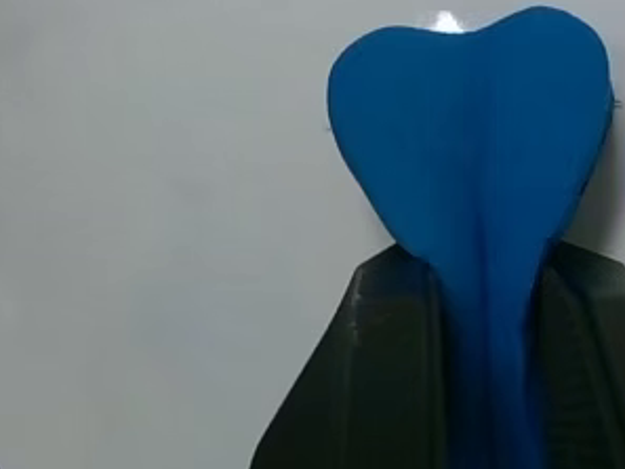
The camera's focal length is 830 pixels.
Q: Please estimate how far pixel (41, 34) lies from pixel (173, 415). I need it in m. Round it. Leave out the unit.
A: 0.07
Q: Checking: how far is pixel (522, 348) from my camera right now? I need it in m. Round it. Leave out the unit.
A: 0.09
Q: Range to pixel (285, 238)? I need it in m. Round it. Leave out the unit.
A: 0.12
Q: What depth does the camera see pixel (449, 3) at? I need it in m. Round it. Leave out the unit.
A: 0.11
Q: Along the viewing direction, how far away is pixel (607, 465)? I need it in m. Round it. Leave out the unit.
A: 0.06
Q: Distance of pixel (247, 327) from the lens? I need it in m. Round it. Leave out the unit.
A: 0.12
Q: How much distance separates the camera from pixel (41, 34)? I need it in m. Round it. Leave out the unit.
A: 0.14
